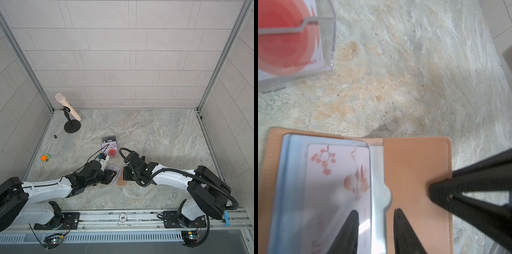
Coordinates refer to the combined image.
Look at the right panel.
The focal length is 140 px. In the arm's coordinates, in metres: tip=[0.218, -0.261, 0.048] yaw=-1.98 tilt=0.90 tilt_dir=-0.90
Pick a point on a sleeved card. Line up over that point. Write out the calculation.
Sleeved card: pixel (337, 173)
Going straight down, the gripper lands at: (362, 208)
Error right in the picture ≈ -0.021 m
Error up in the picture ≈ 0.025 m
Picture right, in the arm's axes = (cos(yaw), sin(yaw)) = (cos(-1.98), sin(-1.98)) = (-0.398, -0.917)
Picture up, in the arm's axes = (-sin(yaw), cos(yaw)) = (0.917, -0.398)
Move = error right × picture right + error up × picture up = -0.021 × (-0.398, -0.917) + 0.025 × (0.917, -0.398) = (0.031, 0.009) m
New position = tip + move = (0.218, -0.261) + (0.031, 0.009) = (0.249, -0.252) m
Length of the move = √(0.031² + 0.009²) = 0.032 m
Lined up before the move (within 0.02 m)? 0.032 ≥ 0.02, so no
